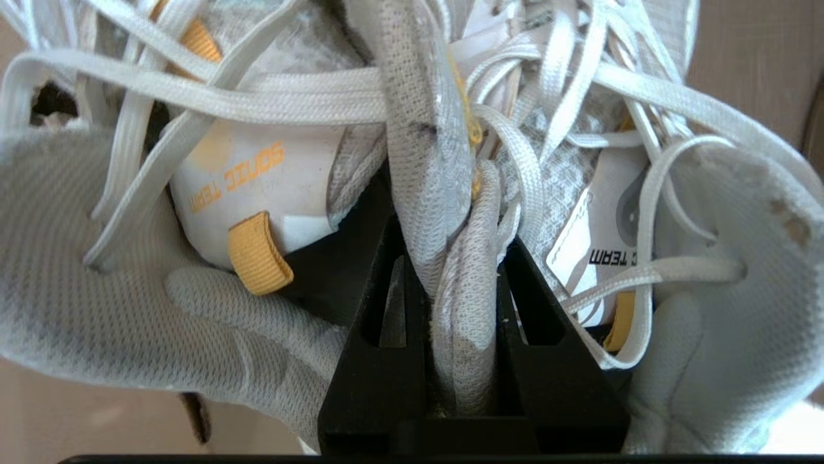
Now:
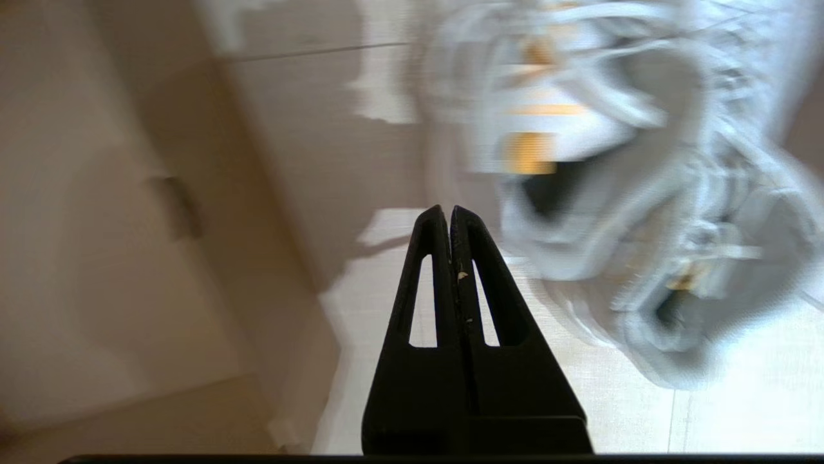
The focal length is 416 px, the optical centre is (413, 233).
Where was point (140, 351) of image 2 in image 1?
out of view
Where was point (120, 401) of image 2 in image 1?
out of view
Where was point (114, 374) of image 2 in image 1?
out of view
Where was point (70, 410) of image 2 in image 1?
out of view
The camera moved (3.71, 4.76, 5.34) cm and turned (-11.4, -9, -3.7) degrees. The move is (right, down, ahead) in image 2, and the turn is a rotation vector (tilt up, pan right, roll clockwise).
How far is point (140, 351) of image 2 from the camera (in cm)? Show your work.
Same point in image 1: out of view, so can't triangulate
Depth ≈ 30.2 cm
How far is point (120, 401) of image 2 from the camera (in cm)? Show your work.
Same point in image 1: out of view, so can't triangulate
Depth ≈ 31.0 cm
